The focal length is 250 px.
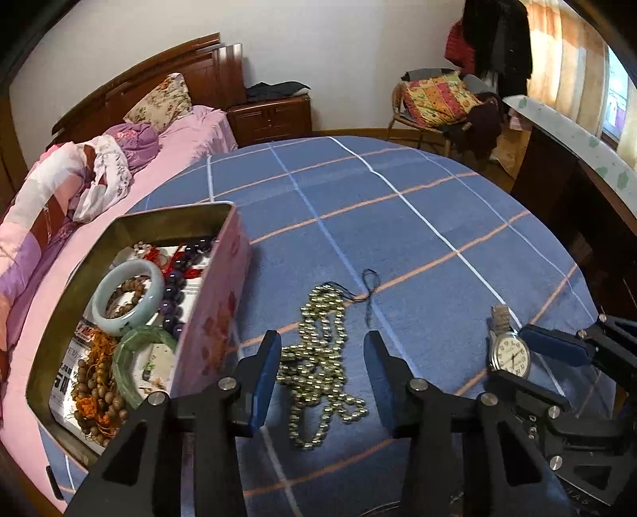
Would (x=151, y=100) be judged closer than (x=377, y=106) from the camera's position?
Yes

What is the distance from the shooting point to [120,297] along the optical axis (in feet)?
0.534

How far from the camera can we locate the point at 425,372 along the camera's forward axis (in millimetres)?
126

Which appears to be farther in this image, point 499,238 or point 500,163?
point 500,163

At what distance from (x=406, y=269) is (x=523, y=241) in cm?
14.3

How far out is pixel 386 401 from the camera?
7.3 cm

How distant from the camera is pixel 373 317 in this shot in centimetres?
15.3

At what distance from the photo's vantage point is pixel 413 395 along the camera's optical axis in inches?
2.72

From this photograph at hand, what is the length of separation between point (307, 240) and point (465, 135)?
1166 millimetres

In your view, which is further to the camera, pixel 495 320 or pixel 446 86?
pixel 446 86

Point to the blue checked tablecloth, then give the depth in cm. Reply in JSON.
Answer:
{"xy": [398, 238], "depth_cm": 19.6}

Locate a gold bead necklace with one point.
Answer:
(322, 358)

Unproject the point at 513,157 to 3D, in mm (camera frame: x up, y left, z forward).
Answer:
(960, -1576, 1366)

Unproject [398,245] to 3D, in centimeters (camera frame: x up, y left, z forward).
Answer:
(2.4, -6.3, 19.1)

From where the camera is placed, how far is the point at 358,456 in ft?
0.327

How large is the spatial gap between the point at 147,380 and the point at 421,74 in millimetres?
1716

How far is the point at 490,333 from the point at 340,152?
272mm

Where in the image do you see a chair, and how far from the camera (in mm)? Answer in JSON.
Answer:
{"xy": [397, 99], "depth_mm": 1080}

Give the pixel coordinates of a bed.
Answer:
(59,198)

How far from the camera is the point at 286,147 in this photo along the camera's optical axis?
1.019ft

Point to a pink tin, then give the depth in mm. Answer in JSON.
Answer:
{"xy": [215, 318], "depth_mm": 128}

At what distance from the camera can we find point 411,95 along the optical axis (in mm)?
1021

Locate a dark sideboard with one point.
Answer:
[577,191]
